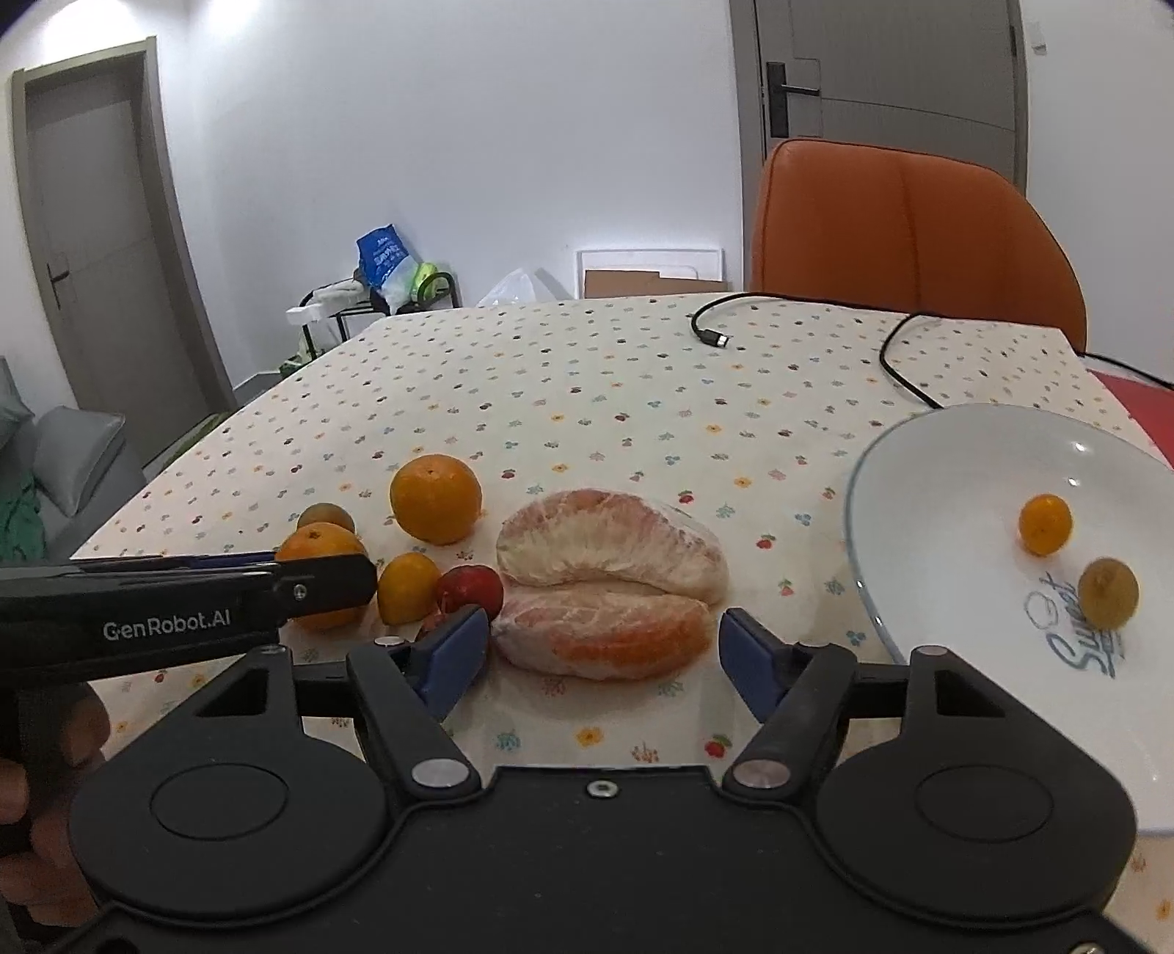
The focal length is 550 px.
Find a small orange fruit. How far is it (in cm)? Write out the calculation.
Location: (434, 488)
Edges: (420, 539), (450, 457)
Apparent size = sqrt((450 - 420)^2 + (539 - 457)^2) = 87 px
True size: about 3.7 cm
Distance from the camera = focal length * true size / apparent size = 550 * 3.7 / 87 = 23.4 cm
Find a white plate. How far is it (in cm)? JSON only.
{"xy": [939, 492], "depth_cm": 19.5}
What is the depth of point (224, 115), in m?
1.579
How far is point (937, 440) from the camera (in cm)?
20.2
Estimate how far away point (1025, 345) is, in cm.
35.7
